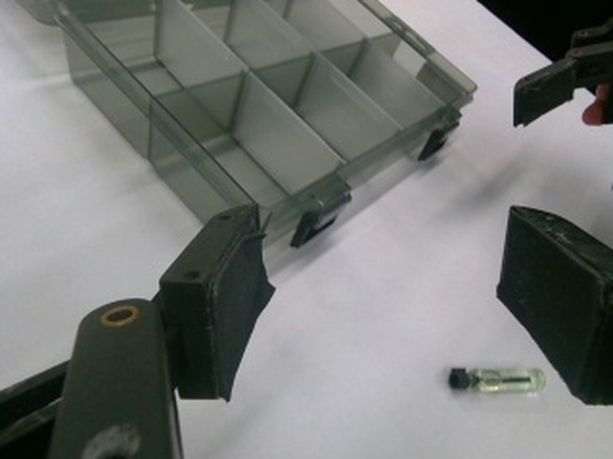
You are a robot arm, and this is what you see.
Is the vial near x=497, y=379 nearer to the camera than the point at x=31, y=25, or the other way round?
the vial near x=497, y=379
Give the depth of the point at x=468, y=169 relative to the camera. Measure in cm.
28.1 centimeters
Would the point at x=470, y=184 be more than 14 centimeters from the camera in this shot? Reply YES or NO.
YES
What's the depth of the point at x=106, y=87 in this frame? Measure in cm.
18.8 centimeters
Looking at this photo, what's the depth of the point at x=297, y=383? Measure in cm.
16.2 centimeters
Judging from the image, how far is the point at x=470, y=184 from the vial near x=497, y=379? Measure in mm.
135 millimeters
